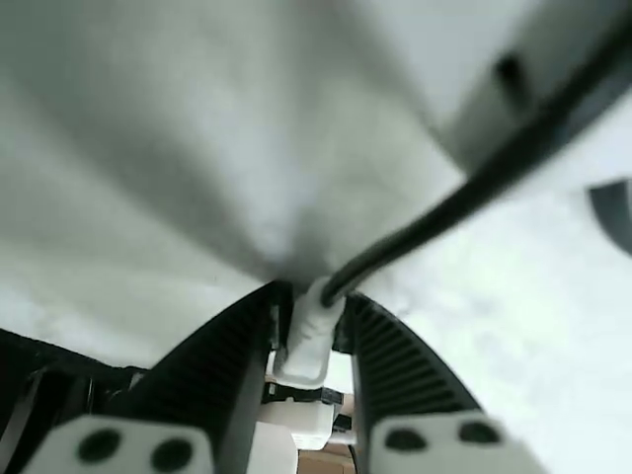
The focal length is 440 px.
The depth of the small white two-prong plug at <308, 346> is 5 inches.
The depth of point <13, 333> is 7 inches.
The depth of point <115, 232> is 4 inches.
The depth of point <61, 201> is 4 inches.
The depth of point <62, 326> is 6 inches.
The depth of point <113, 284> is 5 inches.
